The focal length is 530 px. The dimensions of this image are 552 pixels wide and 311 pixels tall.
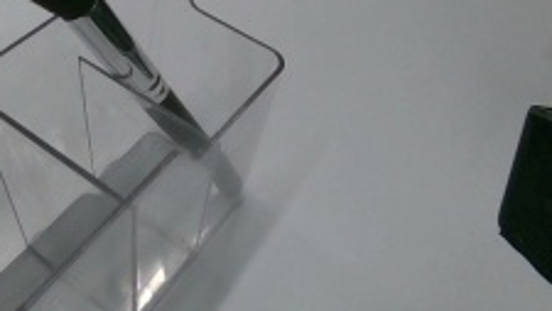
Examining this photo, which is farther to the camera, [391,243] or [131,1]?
[391,243]

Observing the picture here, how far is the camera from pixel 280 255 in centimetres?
23.8

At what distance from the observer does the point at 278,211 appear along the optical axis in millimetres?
252

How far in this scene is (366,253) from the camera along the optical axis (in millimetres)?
249

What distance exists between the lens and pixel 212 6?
333 mm

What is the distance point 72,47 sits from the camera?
6.65 inches

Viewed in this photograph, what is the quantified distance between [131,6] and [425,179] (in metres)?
0.17

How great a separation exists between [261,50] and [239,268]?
0.10 m

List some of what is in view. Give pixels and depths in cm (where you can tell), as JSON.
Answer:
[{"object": "makeup brush", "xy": [94, 25], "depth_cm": 15.7}, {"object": "clear organizer", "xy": [118, 246]}]

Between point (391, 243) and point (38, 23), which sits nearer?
point (391, 243)

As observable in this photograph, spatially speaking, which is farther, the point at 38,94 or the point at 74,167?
the point at 38,94

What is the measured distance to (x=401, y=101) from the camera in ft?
1.03

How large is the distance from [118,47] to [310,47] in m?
0.18

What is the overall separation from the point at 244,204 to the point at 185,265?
4.4cm

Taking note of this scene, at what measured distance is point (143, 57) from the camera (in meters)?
0.17

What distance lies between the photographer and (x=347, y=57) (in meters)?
0.33

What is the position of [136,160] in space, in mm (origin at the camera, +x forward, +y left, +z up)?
(213, 57, -2)

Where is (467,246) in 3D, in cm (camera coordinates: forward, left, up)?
(26.3, -8.9, -4.3)
